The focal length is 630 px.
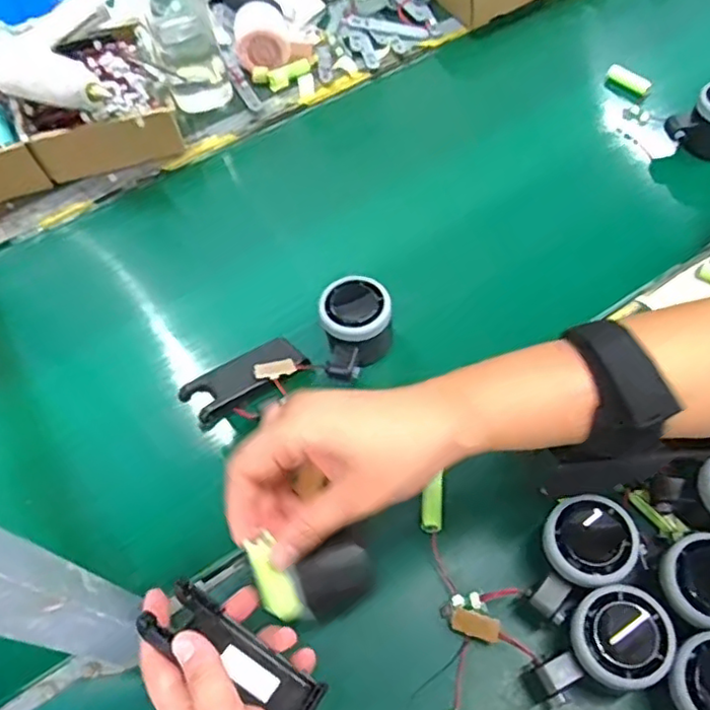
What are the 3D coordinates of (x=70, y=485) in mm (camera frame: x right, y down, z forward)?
(-241, 114, 555)

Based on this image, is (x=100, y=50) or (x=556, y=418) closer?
(x=556, y=418)

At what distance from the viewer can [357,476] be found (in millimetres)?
293

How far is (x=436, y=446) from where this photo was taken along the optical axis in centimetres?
29.5

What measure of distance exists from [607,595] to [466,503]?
121 mm

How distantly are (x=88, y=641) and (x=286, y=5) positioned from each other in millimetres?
798

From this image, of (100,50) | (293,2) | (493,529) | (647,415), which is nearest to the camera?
(647,415)

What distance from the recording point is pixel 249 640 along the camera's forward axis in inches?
13.86

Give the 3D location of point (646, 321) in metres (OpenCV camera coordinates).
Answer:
(0.158, -0.018, 0.328)

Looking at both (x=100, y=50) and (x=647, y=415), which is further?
(x=100, y=50)

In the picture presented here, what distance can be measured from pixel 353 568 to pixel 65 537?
0.289 m

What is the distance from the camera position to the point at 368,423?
0.967 ft

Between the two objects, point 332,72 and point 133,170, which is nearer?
point 133,170

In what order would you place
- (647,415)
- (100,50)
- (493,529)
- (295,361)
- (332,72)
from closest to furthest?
(647,415) → (493,529) → (295,361) → (100,50) → (332,72)

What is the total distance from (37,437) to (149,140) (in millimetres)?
322

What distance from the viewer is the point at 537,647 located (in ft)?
1.308

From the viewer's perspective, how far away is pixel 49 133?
674mm

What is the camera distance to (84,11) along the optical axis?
73.8 centimetres

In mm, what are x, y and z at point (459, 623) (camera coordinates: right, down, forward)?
(69, 176, 391)

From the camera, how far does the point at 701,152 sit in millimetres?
674

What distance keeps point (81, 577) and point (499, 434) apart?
0.231m

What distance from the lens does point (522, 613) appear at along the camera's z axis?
0.408 m

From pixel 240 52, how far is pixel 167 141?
14.8 cm
